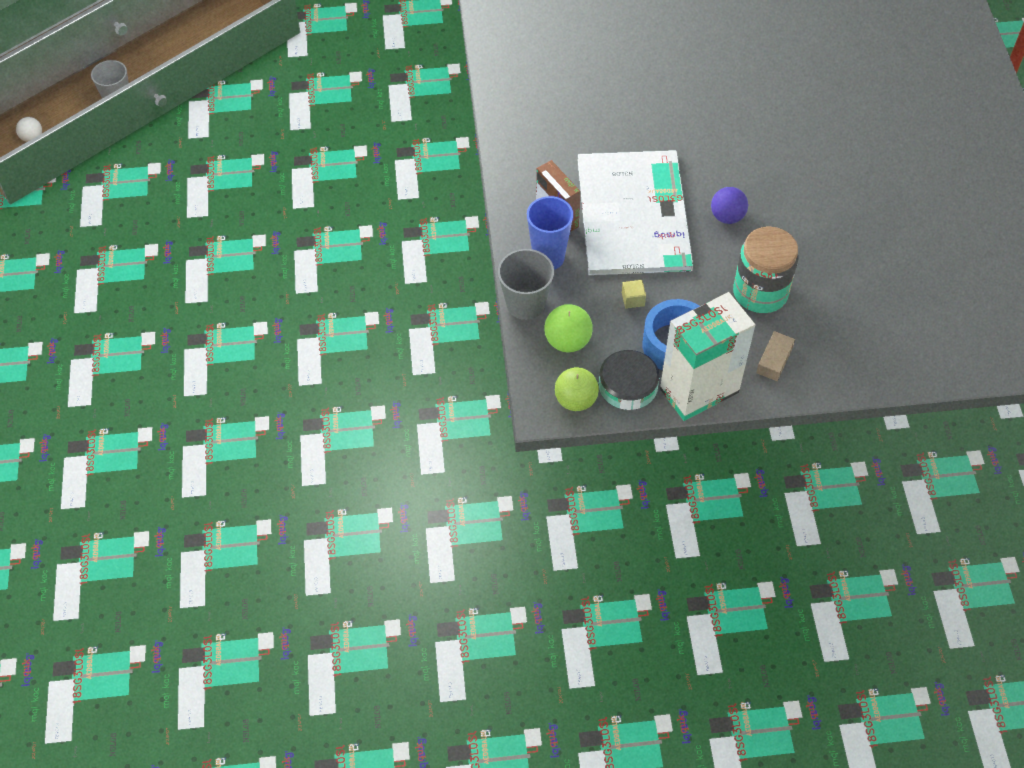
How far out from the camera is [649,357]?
205.1cm

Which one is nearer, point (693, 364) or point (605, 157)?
point (693, 364)

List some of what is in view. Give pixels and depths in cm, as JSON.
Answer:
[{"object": "jar", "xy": [766, 269], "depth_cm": 204.1}, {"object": "cup", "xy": [525, 282], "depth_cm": 214.2}]

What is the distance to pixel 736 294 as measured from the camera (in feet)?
6.993

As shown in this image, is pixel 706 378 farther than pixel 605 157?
No

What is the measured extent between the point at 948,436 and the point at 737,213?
962 mm

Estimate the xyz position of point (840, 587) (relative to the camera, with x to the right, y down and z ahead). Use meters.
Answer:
(0.623, 0.386, 2.716)

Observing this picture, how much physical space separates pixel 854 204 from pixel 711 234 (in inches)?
9.27

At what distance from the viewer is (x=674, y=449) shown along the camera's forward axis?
9.443 feet

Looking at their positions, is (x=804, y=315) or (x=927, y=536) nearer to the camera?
(x=804, y=315)

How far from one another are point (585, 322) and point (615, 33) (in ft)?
2.115

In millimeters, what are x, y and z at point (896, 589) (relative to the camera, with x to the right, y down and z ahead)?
(728, 389, 2713)

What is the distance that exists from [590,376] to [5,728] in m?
1.325

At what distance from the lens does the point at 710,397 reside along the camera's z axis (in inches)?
79.37

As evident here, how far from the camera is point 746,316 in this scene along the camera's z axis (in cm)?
191.7

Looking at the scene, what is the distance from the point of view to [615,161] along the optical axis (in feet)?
7.458

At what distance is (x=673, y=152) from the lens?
7.489ft

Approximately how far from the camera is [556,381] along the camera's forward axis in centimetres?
202.4
